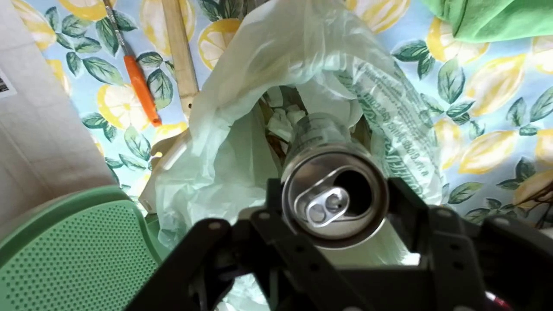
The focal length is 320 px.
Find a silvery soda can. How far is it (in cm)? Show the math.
Location: (335, 192)
Endpoints: (284, 171), (388, 194)
Size in the image = √((388 − 284)² + (194 − 171)²) = 107 px
Real size ≈ 5.3 cm
Depth = focal length × real size / size in the image = 320 × 5.3 / 107 = 15.9 cm
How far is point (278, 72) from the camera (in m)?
0.20
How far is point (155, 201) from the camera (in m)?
0.23
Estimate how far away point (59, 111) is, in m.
1.33
